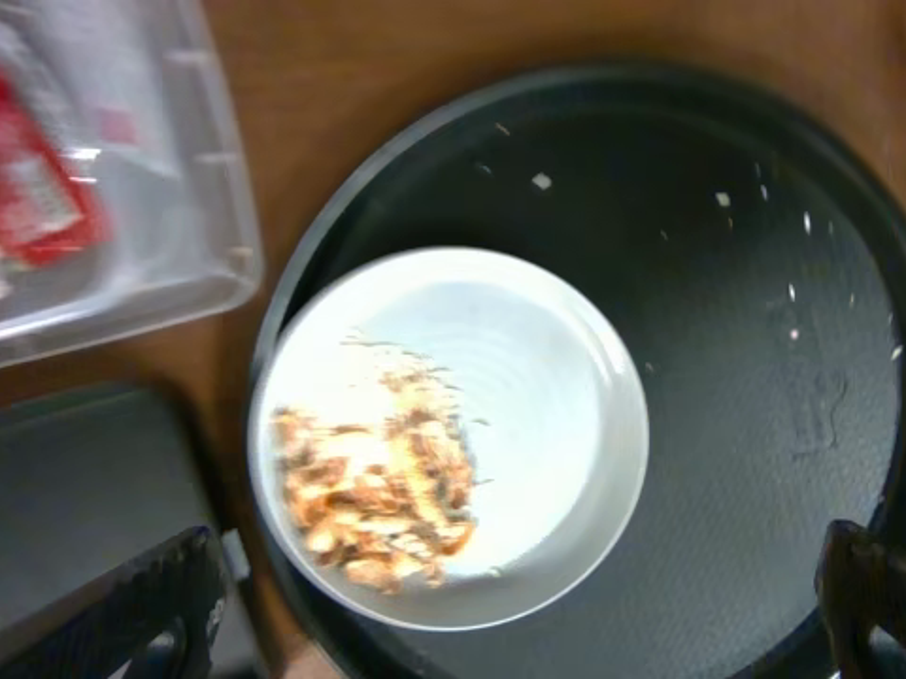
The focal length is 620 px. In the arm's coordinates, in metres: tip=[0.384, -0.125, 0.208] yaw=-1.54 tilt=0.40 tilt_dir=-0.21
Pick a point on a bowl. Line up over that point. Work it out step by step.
Bowl: at (476, 310)
Spot straight below the gripper: (481, 379)
Offset right in the picture ≈ -0.003 m
Offset up in the picture ≈ 0.035 m
Picture right, in the arm's axes = (cos(yaw), sin(yaw)) = (cos(-1.54), sin(-1.54)) = (0.031, -1.000)
Picture up, in the arm's axes = (-sin(yaw), cos(yaw)) = (1.000, 0.031)
Move = offset right · picture right + offset up · picture up = -0.003 · (0.031, -1.000) + 0.035 · (1.000, 0.031) = (0.035, 0.004) m
New position = tip + move = (0.384, -0.125) + (0.035, 0.004) = (0.419, -0.121) m
Distance to move = √(0.035² + 0.004²) = 0.035 m
Lined up before moving (within 0.02 m)? 0.035 ≥ 0.02, so no
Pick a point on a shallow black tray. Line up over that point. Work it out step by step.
Shallow black tray: at (778, 317)
Spot straight below the gripper: (481, 379)
Offset right in the picture ≈ 0.157 m
Offset up in the picture ≈ 0.033 m
Picture right, in the arm's axes = (cos(yaw), sin(yaw)) = (cos(-1.54), sin(-1.54)) = (0.031, -1.000)
Picture up, in the arm's axes = (-sin(yaw), cos(yaw)) = (1.000, 0.031)
Move = offset right · picture right + offset up · picture up = 0.157 · (0.031, -1.000) + 0.033 · (1.000, 0.031) = (0.038, -0.156) m
New position = tip + move = (0.384, -0.125) + (0.038, -0.156) = (0.422, -0.281) m
Distance to move = √(0.038² + (-0.156)²) = 0.161 m
Lined up before moving (within 0.02 m)? 0.161 ≥ 0.02, so no
